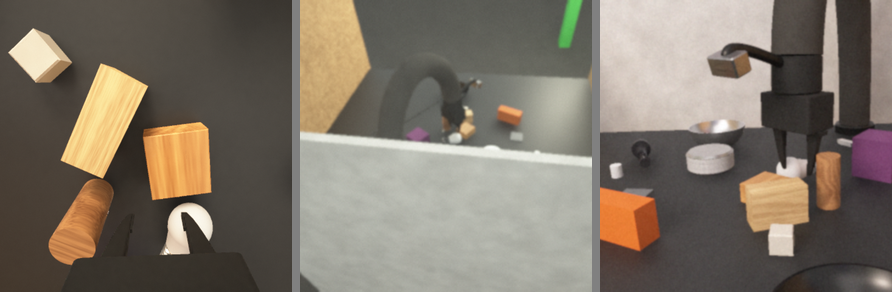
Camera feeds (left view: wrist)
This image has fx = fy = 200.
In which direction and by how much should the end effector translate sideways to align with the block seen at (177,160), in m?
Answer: Right by 0.017 meters
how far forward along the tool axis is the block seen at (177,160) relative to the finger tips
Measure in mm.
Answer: Approximately 6 millimeters
